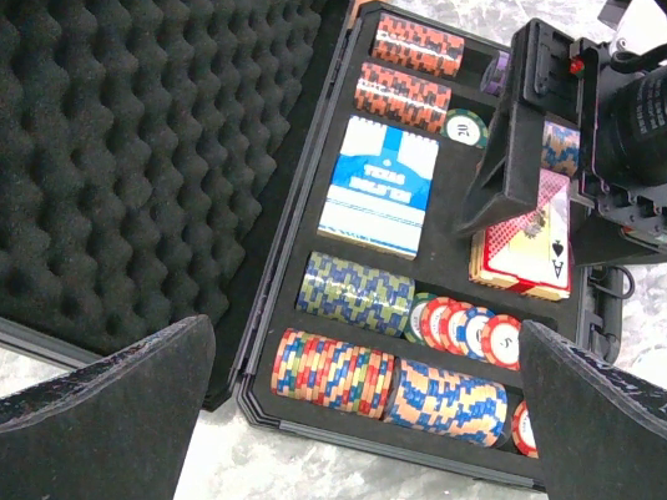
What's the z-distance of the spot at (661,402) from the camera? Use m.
around 0.084 m

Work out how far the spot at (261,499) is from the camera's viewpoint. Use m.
around 0.334 m

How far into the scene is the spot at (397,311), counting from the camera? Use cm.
around 32.0 cm

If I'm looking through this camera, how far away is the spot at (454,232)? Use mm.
around 334 mm

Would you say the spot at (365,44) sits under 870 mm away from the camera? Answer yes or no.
yes

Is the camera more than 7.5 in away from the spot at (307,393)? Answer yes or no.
yes

